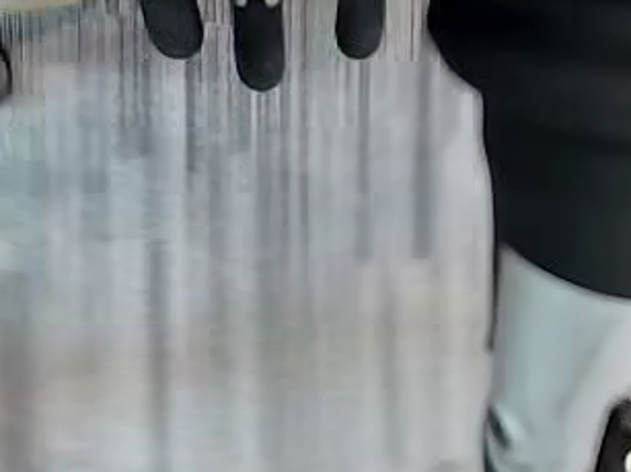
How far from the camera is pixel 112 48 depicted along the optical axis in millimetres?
548

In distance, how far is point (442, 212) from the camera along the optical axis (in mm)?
641

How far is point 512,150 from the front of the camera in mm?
64

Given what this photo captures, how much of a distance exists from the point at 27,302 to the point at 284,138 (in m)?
0.27

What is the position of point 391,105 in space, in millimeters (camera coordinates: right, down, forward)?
(77, -131, 610)

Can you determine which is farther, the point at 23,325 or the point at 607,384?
the point at 23,325

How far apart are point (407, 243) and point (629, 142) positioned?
58.3cm

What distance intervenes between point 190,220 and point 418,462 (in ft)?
1.12

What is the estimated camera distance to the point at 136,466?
61.8 centimetres

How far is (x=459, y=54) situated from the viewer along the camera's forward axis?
63 mm

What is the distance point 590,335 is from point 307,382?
575 millimetres

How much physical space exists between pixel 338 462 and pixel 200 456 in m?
0.14

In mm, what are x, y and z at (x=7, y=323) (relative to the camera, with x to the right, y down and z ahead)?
(-271, 75, 565)

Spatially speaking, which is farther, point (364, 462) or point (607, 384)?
point (364, 462)

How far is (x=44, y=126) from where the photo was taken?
548 mm

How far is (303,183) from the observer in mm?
592

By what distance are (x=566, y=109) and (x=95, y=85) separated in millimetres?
555

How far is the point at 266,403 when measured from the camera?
0.62 meters

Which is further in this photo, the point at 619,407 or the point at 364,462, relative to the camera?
the point at 364,462

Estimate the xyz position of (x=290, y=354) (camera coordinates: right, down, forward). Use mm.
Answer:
(-23, 113, 617)

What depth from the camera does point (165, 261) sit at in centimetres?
58.9
